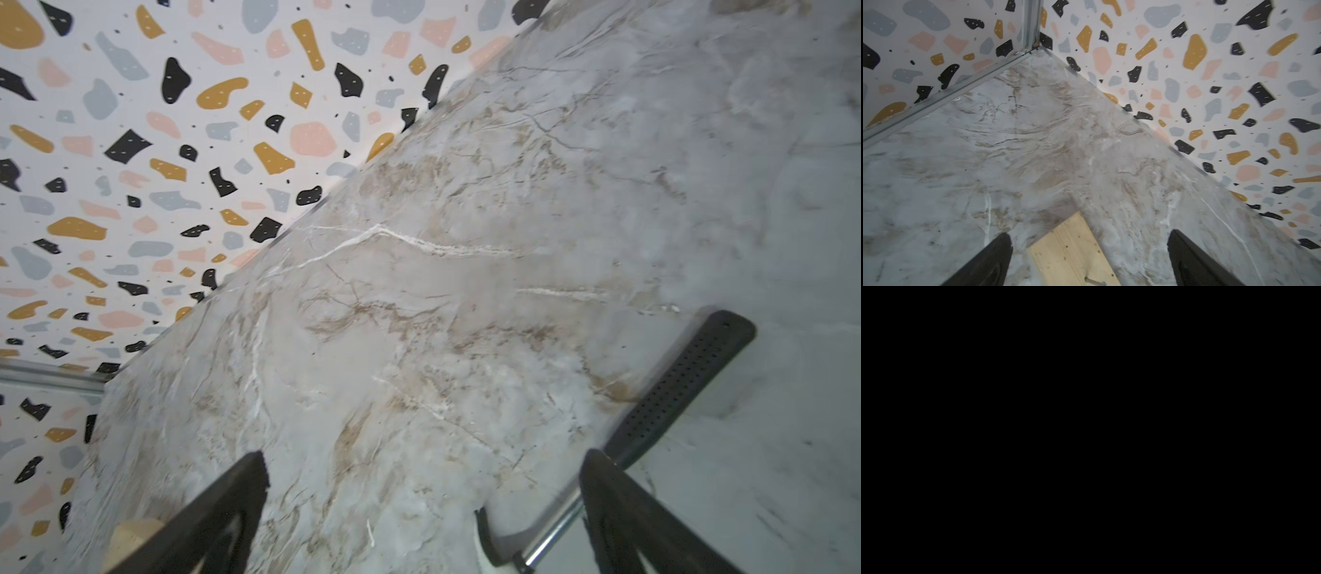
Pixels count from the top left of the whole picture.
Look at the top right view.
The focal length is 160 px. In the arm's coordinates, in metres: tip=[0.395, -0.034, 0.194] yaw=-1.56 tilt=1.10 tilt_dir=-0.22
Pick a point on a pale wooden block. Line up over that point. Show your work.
Pale wooden block: pixel (1068, 250)
Going straight down, the gripper lands at: (1043, 251)
Gap right in the image: about 0.032 m
Gap up in the image: about 0.002 m
Image right, in the arm's axes = (cos(yaw), sin(yaw)) = (cos(-1.56), sin(-1.56)) = (0.011, -1.000)
Image up, in the arm's axes = (-sin(yaw), cos(yaw)) = (1.000, 0.011)
Move = gap right * image right + gap up * image up = 0.032 * (0.011, -1.000) + 0.002 * (1.000, 0.011) = (0.002, -0.032) m
New position = tip + move = (0.395, -0.034) + (0.002, -0.032) = (0.397, -0.066) m
Length of the move = sqrt(0.002^2 + (-0.032)^2) = 0.032 m
Already lined up (within 0.02 m)? 0.032 >= 0.02, so no
